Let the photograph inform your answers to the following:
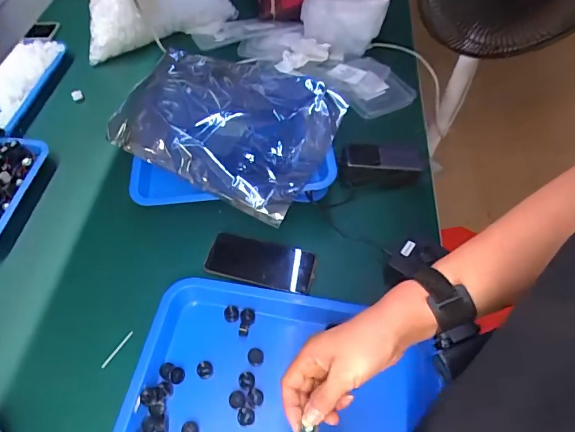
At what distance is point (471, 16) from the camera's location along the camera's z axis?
0.72 m

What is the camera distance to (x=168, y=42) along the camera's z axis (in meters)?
0.87

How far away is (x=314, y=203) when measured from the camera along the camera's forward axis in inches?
26.86

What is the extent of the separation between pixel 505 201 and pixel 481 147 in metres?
0.23

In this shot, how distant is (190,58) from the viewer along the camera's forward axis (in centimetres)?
70.8

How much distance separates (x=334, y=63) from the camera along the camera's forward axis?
905 mm

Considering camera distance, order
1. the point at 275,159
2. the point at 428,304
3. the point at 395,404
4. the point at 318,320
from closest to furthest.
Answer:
the point at 428,304 → the point at 395,404 → the point at 318,320 → the point at 275,159

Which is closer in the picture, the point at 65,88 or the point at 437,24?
the point at 437,24

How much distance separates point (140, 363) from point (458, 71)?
0.89 m

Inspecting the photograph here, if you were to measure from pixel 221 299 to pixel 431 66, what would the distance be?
69.3cm

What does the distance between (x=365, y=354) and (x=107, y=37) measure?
0.81 meters

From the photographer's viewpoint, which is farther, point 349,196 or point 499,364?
point 349,196

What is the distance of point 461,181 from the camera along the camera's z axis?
5.252ft

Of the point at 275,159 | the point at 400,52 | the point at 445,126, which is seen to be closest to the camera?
the point at 275,159

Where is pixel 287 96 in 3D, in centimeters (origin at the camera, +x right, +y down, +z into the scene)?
(-0.2, -19.6, 68.8)

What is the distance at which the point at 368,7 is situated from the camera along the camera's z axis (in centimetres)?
81.8

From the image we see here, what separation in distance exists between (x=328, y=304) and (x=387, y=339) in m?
0.20

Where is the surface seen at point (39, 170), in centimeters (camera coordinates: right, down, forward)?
(-45.6, -8.4, 72.5)

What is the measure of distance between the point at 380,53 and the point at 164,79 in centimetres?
47.3

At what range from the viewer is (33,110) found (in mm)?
739

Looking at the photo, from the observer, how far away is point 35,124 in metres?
0.73

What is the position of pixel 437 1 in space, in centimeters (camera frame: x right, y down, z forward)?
(23.5, -34.0, 68.8)

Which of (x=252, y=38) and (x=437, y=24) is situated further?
(x=252, y=38)
